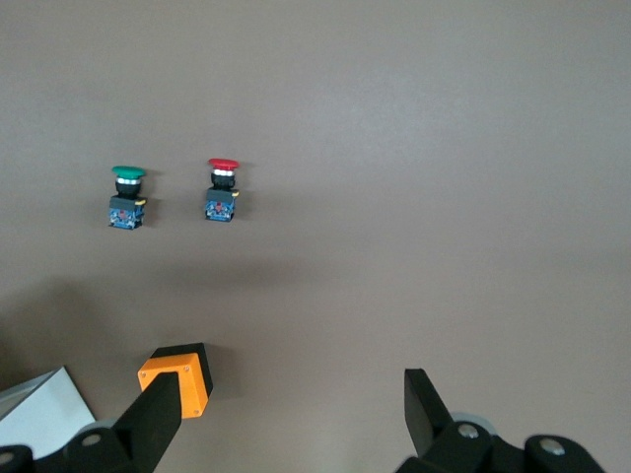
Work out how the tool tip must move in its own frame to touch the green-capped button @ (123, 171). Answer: 23 centimeters left, 11 centimeters up, 33 centimeters forward
